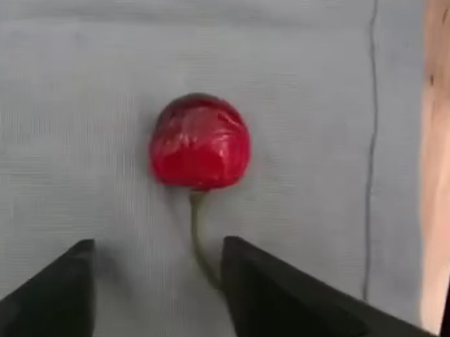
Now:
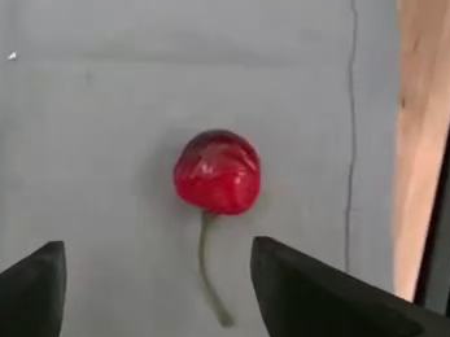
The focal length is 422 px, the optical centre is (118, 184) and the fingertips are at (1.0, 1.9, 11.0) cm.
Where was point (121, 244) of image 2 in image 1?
[106, 228]
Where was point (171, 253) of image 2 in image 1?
[160, 237]
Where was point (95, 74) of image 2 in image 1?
[82, 35]
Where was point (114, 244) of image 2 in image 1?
[99, 228]
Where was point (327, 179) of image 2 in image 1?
[345, 156]
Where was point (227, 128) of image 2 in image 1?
[211, 93]
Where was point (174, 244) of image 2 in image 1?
[162, 227]
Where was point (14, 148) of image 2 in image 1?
out of view
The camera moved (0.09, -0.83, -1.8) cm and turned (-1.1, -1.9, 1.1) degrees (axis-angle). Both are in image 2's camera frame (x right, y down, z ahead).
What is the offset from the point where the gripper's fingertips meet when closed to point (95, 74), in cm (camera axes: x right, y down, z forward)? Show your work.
Match in image 1: (82, 35)
Lens distortion: small
Without the rotation = (82, 35) rotated by (1.1, 1.9, -1.1) degrees = (93, 27)
Shift in y = 27 - 74 = -47 px
Pixels from centre = 27 - 184 = -157 px
Depth = (focal length * move down - pixels from centre * move ahead) / shift = (422 * (-0.83) - (-157) * (-1.8)) / (-47) = (-350.26 - 282.6) / (-47) = -632.86 / (-47) = 13.5 cm
Right of the camera = (x - centre x) * depth / focal length = (95 - 118) * 13.5 / 422 = -0.7 cm
Down from the camera = (y - centre y) * depth / focal length = (74 - 184) * 13.5 / 422 = -3.5 cm
From the fingertips = (right, down, depth) - fingertips = (-0.7, -3.5, 13.5) - (1.0, 1.9, 11.0) = (-1.7, -5.4, 2.5) cm
Between the fingers? no
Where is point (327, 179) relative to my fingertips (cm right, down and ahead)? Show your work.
Match in image 1: (345, 156)
Lens distortion: small
Without the rotation = (345, 156) rotated by (1.1, 1.9, -1.1) degrees = (363, 143)
Shift in x = 363 - 327 = 36 px
Pixels from centre = 363 - 118 = 245 px
Depth = (focal length * move right - pixels from centre * move ahead) / shift = (422 * 0.09 - 245 * (-1.8)) / 36 = (37.98 - (-441)) / 36 = 478.98 / 36 = 13.3 cm
Right of the camera = (x - centre x) * depth / focal length = (327 - 118) * 13.3 / 422 = 6.6 cm
Down from the camera = (y - centre y) * depth / focal length = (179 - 184) * 13.3 / 422 = -0.2 cm
From the fingertips = (right, down, depth) - fingertips = (6.6, -0.2, 13.3) - (1.0, 1.9, 11.0) = (5.6, -2.1, 2.3) cm
Between the fingers? no
